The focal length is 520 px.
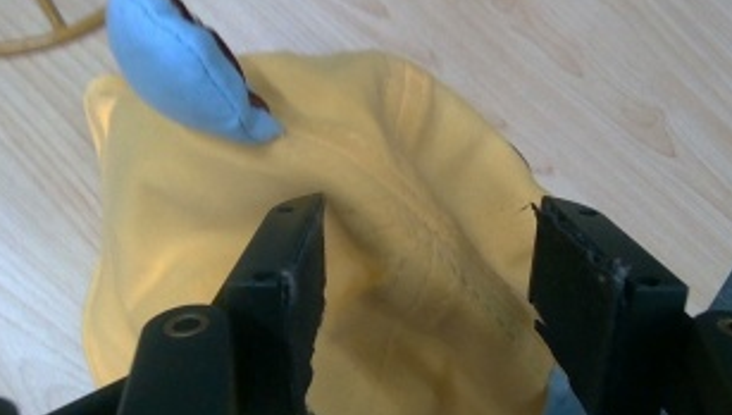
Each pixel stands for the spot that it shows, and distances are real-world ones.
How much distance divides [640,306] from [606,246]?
0.012 meters

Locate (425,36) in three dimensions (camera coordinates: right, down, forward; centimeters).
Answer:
(3.2, -9.0, 27.3)

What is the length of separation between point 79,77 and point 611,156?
26.5 centimetres

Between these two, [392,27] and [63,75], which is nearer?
[63,75]

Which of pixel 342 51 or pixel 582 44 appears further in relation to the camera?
pixel 582 44

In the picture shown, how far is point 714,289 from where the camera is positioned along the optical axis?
10.58 inches

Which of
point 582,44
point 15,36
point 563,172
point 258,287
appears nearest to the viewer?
point 258,287

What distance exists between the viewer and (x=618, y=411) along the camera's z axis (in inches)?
2.97

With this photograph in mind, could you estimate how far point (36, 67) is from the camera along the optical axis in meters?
0.231

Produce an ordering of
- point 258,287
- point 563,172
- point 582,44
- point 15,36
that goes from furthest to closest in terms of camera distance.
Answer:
point 582,44
point 563,172
point 15,36
point 258,287

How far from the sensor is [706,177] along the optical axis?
286mm

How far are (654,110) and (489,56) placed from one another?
0.102 meters

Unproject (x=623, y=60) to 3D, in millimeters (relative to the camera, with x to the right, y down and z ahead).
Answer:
(148, -84, 295)

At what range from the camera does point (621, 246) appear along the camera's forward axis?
7.9cm

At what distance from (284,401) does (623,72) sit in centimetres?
28.9

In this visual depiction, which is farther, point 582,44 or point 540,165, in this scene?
point 582,44

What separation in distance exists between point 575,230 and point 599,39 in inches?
9.93

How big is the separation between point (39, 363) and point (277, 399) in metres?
0.174

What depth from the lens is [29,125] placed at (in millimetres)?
224

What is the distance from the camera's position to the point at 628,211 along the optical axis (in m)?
0.271

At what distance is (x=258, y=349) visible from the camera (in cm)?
7.4

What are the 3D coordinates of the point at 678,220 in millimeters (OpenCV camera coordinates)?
(170, 7, 276)

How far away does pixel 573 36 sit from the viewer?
0.292 m
